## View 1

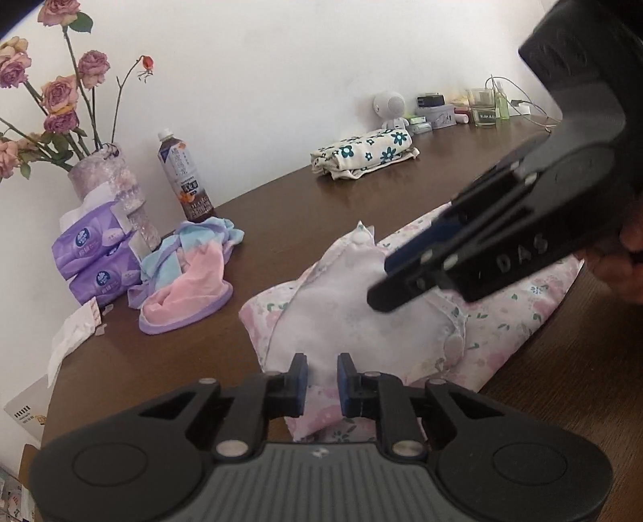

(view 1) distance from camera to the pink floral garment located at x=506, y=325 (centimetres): 15.8
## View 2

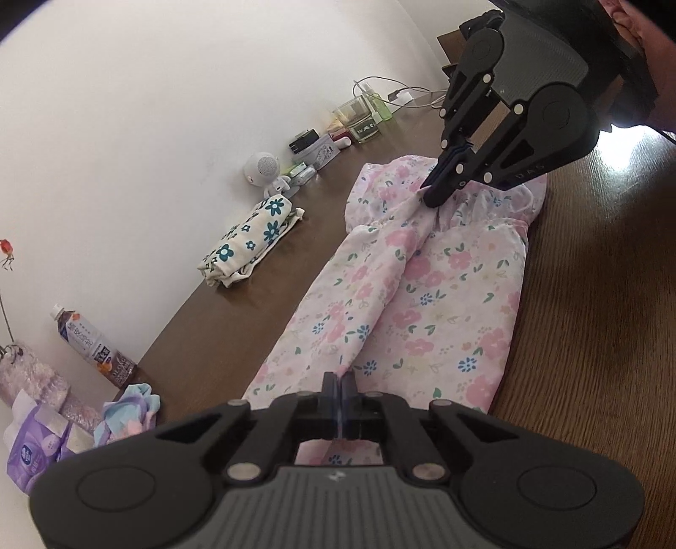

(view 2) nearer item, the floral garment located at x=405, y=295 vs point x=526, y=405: point x=526, y=405
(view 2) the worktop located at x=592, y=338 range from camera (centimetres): 11.6
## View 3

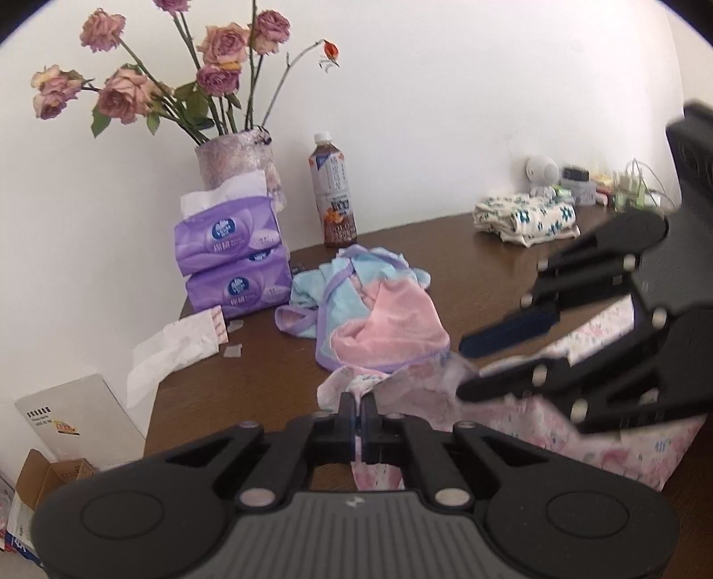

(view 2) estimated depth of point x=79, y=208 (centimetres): 44.7
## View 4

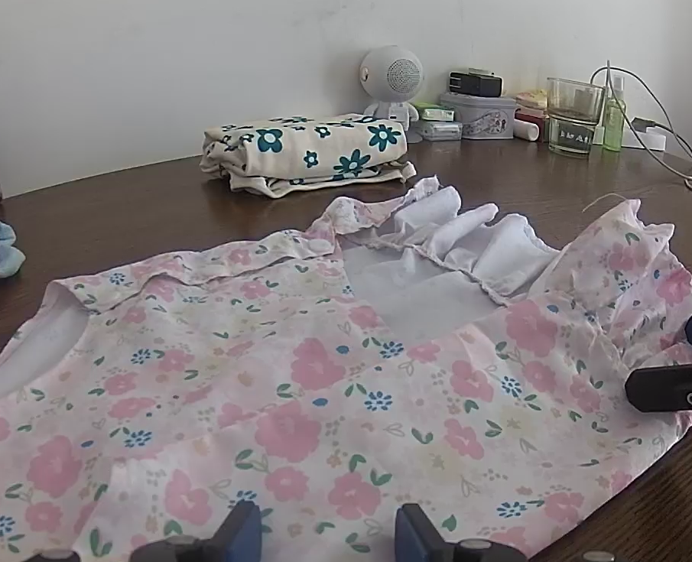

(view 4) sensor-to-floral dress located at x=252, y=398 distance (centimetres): 21.6
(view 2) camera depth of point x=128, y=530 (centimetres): 3.3
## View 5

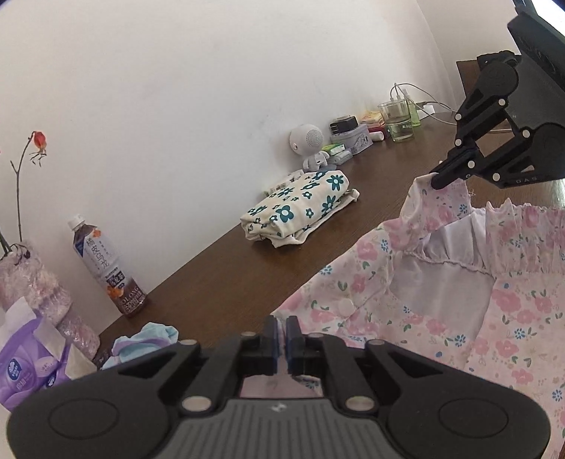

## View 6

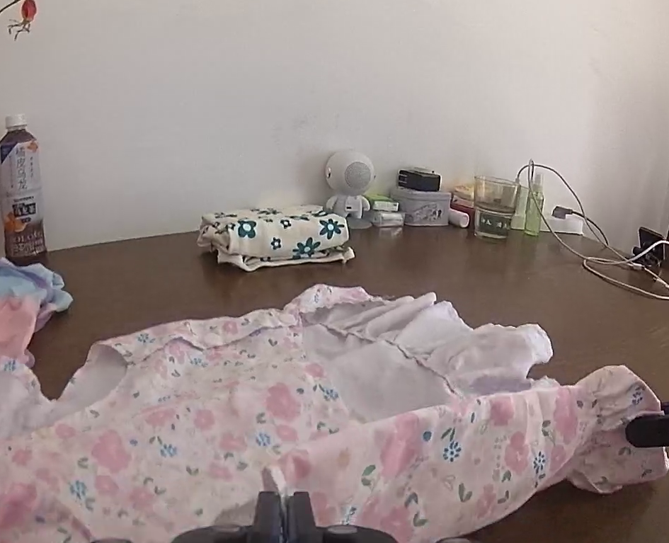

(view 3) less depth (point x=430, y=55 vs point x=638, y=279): point x=638, y=279
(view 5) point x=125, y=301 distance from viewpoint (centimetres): 43.2
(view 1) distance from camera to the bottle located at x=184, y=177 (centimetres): 52.0
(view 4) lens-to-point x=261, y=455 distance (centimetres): 18.5
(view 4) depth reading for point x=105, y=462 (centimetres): 17.7
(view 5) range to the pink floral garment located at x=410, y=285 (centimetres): 24.2
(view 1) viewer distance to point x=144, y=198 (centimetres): 49.6
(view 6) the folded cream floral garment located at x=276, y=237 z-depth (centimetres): 64.5
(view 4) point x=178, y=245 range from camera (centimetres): 38.3
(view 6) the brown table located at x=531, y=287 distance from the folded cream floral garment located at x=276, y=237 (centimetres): 33.9
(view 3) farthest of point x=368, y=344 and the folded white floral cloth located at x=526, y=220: folded white floral cloth located at x=526, y=220
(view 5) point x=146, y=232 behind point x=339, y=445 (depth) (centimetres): 46.6
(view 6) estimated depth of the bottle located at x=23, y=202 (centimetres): 62.5
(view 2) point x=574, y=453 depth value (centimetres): 5.3
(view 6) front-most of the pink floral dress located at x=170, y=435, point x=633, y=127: pink floral dress located at x=170, y=435
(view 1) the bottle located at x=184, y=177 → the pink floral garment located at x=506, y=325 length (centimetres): 58.5
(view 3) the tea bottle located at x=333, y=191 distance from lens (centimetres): 54.3
